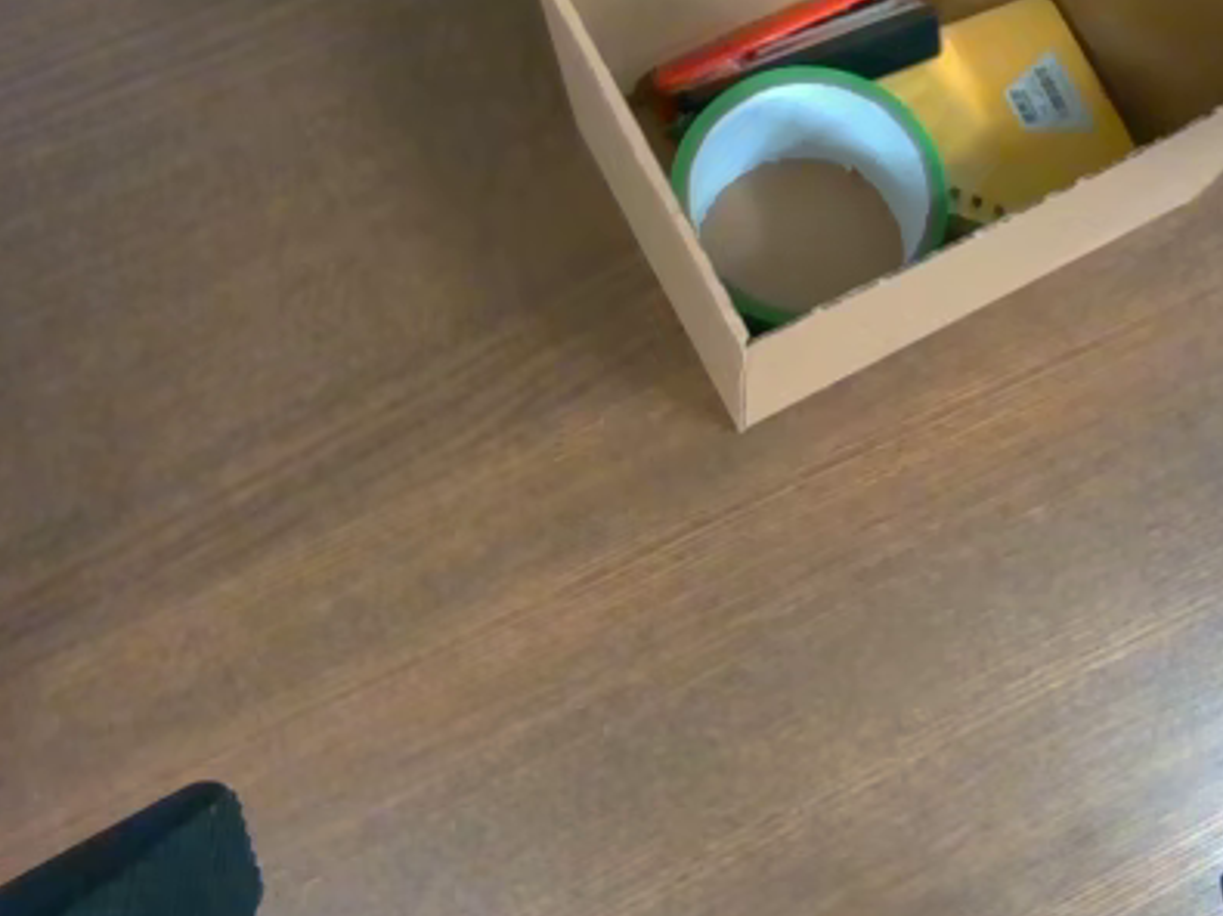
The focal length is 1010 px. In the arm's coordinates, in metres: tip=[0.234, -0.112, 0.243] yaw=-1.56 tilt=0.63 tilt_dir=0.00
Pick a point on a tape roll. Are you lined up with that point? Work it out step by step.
Tape roll: at (812, 190)
Where the gripper would land, going straight down: (745, 704)
Error right in the picture ≈ 0.023 m
Error up in the picture ≈ 0.187 m
Picture right, in the arm's axes = (cos(yaw), sin(yaw)) = (cos(-1.56), sin(-1.56)) = (0.011, -1.000)
Picture up, in the arm's axes = (-sin(yaw), cos(yaw)) = (1.000, 0.011)
Move = error right × picture right + error up × picture up = 0.023 × (0.011, -1.000) + 0.187 × (1.000, 0.011) = (0.187, -0.021) m
New position = tip + move = (0.234, -0.112) + (0.187, -0.021) = (0.421, -0.133) m
Distance to move = √(0.187² + (-0.021)²) = 0.188 m
Lined up (within 0.02 m)? 0.188 ≥ 0.02, so no
